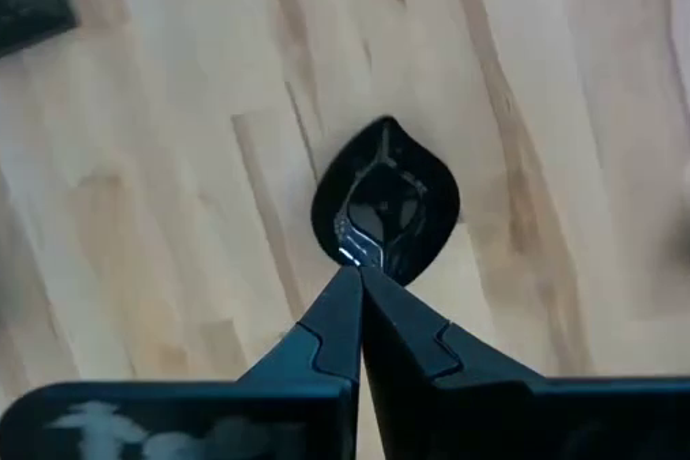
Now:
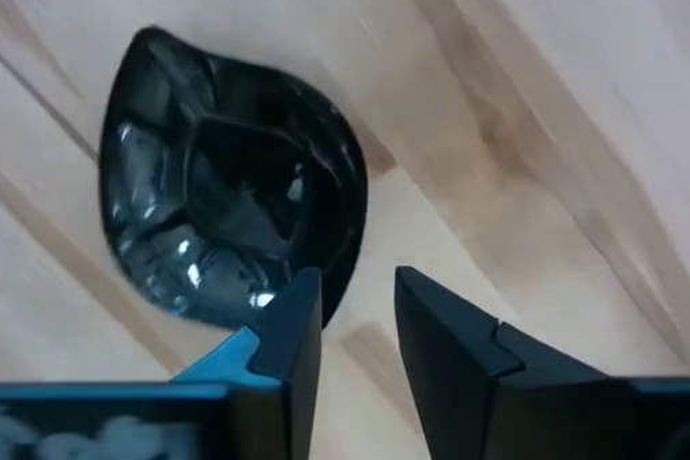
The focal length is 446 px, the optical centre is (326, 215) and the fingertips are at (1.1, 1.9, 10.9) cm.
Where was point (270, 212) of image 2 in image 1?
[383, 221]
